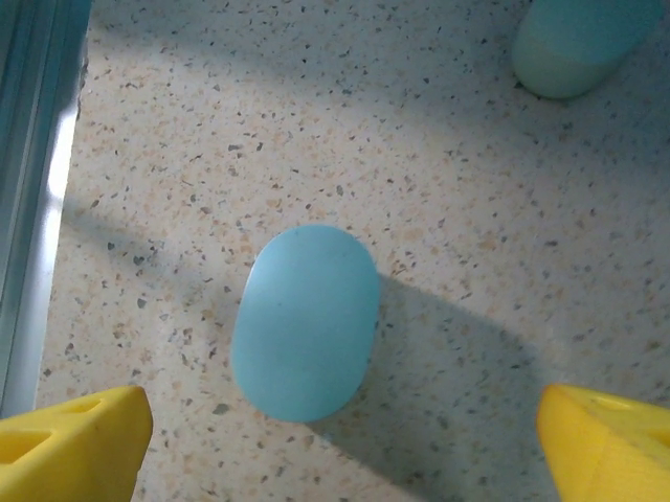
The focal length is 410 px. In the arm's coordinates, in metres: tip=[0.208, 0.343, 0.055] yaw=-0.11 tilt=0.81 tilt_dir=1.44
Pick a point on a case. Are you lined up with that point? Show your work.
Case: pixel (307, 322)
Where the gripper would land if lowered vertically: (341, 407)
Error right in the image: about -0.008 m
Error up in the image: about 0.022 m
Image right, in the arm's axes = (cos(yaw), sin(yaw)) = (cos(-0.11), sin(-0.11)) = (0.994, -0.110)
Image up, in the arm's axes = (-sin(yaw), cos(yaw)) = (0.110, 0.994)
Move = error right * image right + error up * image up = -0.008 * (0.994, -0.110) + 0.022 * (0.110, 0.994) = (-0.006, 0.023) m
New position = tip + move = (0.208, 0.343) + (-0.006, 0.023) = (0.202, 0.366) m
Length of the move = sqrt((-0.006)^2 + 0.023^2) = 0.024 m
Lined up (within 0.02 m)? 0.024 >= 0.02, so no
